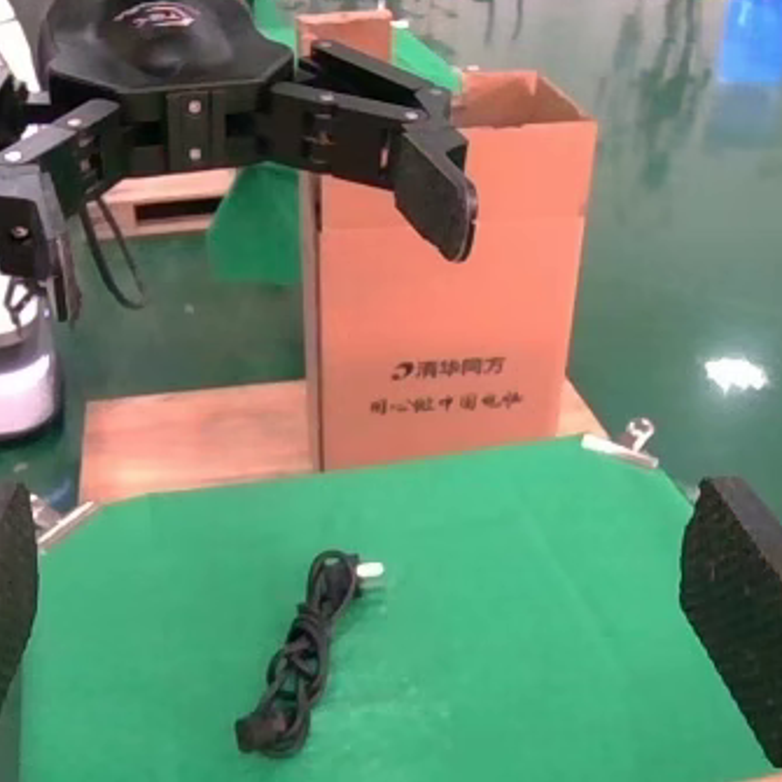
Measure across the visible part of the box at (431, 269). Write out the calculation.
Physical size ≈ 38.7 cm
Edge pixels: (304, 273), (577, 265)
Apparent size = √((577 − 304)² + (273 − 265)²) = 273 px
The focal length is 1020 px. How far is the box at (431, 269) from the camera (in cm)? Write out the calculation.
Distance = focal length × physical size / apparent size = 1020 × 38.7 / 273 = 144.6 cm
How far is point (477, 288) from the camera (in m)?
1.46
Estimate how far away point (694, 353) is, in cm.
214.8
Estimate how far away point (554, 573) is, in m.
0.84
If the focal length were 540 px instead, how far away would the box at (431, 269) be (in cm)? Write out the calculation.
Distance = focal length × physical size / apparent size = 540 × 38.7 / 273 = 76.5 cm
